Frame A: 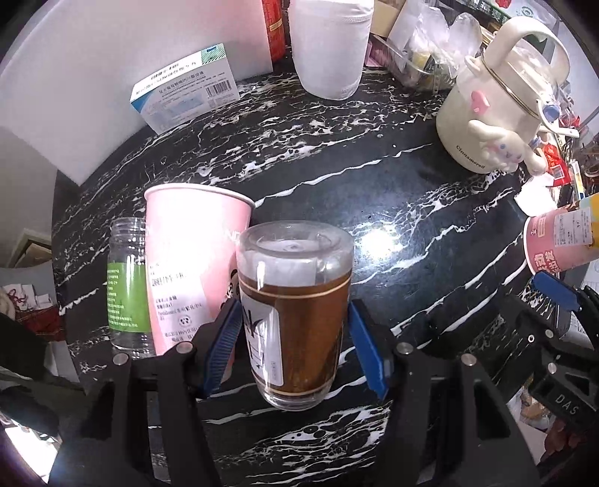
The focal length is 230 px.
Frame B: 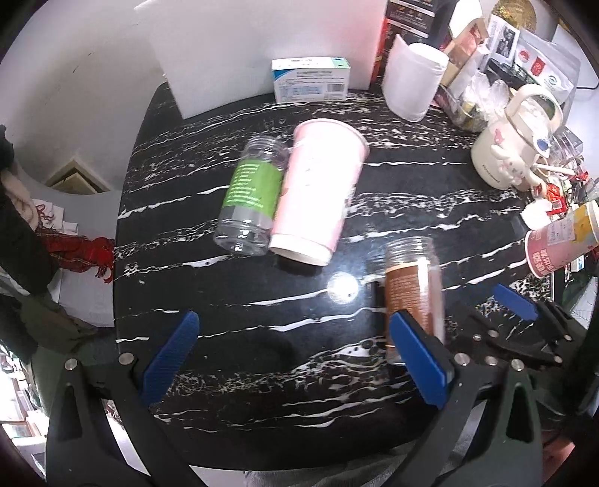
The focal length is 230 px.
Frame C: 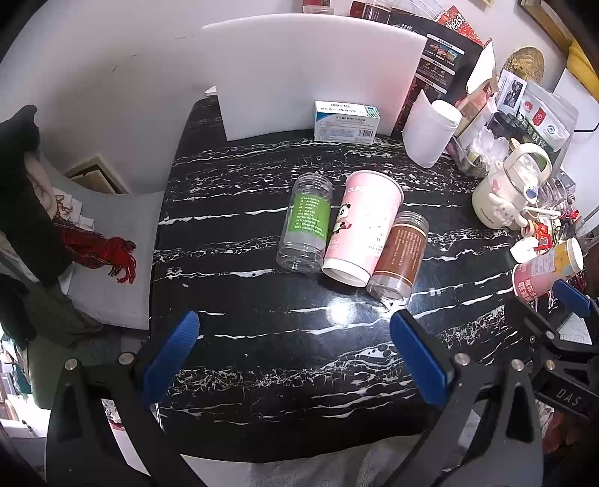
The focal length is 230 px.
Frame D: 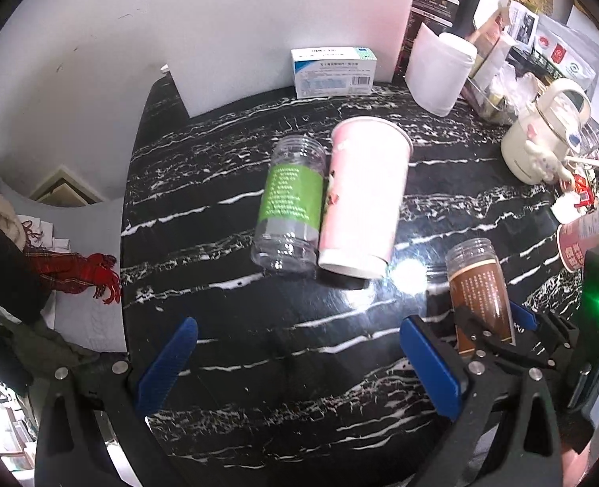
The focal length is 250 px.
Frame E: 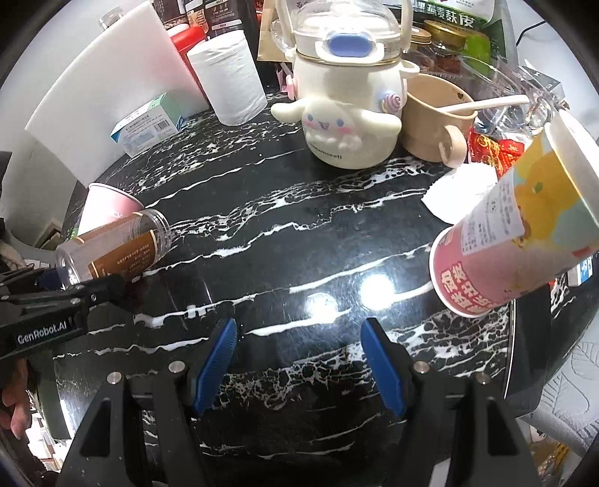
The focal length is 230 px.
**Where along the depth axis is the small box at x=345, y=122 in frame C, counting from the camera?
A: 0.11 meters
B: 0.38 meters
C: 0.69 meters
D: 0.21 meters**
B

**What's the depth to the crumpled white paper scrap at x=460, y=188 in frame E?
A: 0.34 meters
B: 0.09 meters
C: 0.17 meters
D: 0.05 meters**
C

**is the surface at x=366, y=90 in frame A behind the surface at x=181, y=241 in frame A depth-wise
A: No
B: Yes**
B

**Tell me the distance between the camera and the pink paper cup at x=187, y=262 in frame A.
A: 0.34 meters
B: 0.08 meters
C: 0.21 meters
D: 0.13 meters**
D

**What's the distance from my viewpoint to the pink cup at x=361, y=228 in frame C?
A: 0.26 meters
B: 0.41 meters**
A

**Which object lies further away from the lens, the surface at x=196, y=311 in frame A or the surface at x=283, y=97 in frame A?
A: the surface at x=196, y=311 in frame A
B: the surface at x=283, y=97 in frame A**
B

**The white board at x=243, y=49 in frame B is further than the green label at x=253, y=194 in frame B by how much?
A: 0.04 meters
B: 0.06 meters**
A

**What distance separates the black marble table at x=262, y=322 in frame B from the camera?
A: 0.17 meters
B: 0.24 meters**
B

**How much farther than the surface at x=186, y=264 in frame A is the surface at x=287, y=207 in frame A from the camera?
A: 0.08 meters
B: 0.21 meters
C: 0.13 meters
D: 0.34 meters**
A

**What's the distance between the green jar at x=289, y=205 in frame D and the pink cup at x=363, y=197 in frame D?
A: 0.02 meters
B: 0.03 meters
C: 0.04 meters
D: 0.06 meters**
D

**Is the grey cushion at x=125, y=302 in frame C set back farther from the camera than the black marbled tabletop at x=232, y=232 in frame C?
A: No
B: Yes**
B

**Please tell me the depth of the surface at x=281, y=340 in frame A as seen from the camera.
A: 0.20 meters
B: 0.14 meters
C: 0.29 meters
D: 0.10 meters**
D

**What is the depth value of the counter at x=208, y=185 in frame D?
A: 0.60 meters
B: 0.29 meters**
B

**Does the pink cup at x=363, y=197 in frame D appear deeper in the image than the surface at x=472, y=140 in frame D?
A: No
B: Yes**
A

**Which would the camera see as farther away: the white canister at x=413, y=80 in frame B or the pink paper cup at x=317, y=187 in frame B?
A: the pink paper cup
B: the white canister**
B

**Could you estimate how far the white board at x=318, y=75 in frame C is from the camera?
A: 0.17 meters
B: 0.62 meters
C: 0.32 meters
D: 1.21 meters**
C

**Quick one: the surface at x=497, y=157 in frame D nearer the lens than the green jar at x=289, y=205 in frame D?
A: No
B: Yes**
A

